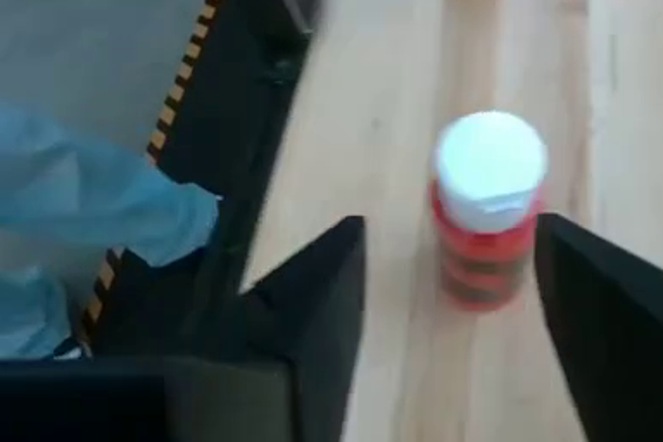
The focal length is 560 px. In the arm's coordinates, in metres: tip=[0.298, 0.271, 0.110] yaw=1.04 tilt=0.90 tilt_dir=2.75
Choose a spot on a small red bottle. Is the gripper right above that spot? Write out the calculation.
Small red bottle: at (486, 214)
Spot straight below the gripper: (490, 357)
Gap right in the image ~ 0.004 m
Gap up in the image ~ 0.019 m
Image right, in the arm's axes = (cos(yaw), sin(yaw)) = (cos(1.04), sin(1.04)) = (0.506, 0.862)
Image up, in the arm's axes = (-sin(yaw), cos(yaw)) = (-0.862, 0.506)
Move = gap right * image right + gap up * image up = 0.004 * (0.506, 0.862) + 0.019 * (-0.862, 0.506) = (-0.014, 0.013) m
Target = tip + move = (0.298, 0.271) + (-0.014, 0.013) = (0.284, 0.284) m
Distance to move = sqrt((-0.014)**2 + 0.013**2) = 0.019 m
Lined up (within 0.02 m)? 0.019 < 0.02, so yes
